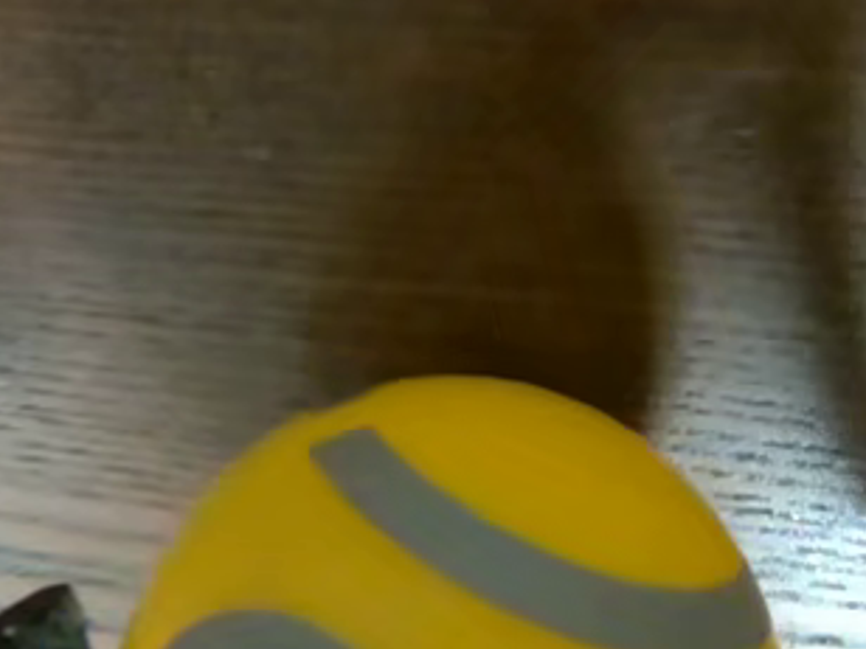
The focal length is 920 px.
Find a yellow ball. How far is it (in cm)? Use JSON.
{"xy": [448, 627], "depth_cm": 6.3}
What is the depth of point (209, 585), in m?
0.069
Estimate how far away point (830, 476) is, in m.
0.106
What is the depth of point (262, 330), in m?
0.107
